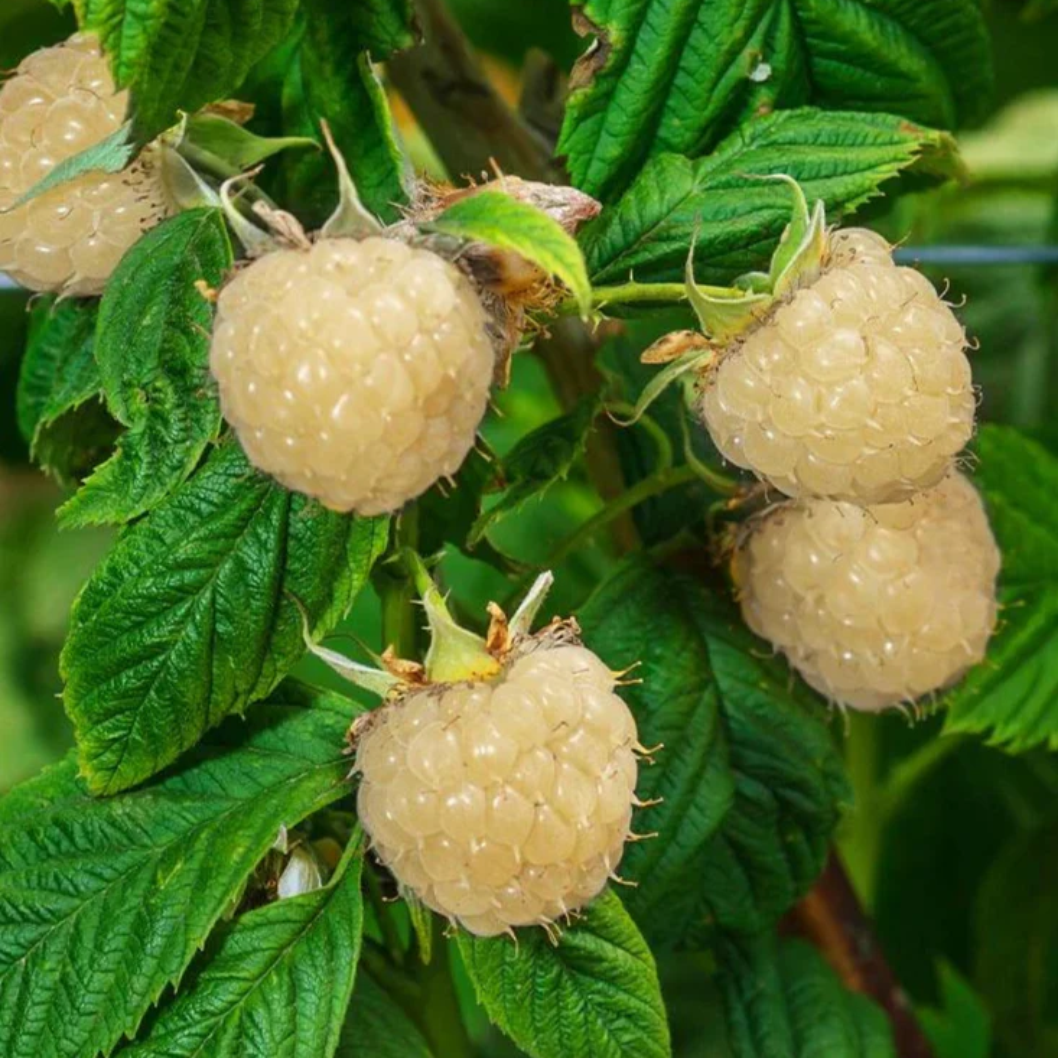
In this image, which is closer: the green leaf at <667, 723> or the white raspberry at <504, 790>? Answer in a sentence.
It's the white raspberry.
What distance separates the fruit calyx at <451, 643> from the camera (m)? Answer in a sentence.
It's 0.18 meters away.
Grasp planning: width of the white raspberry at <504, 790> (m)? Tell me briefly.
Something like 0.02 meters.
